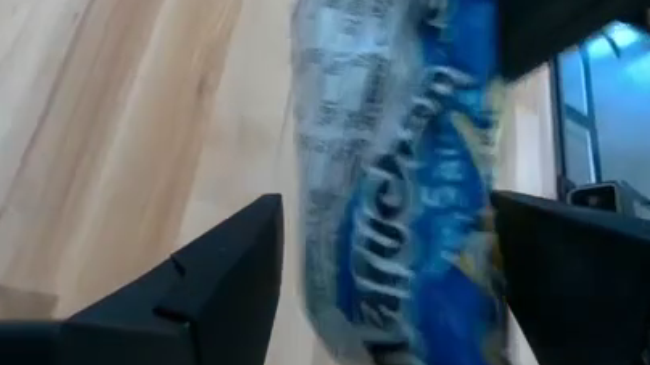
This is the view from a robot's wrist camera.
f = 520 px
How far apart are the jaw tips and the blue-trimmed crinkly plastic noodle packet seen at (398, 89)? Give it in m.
0.030
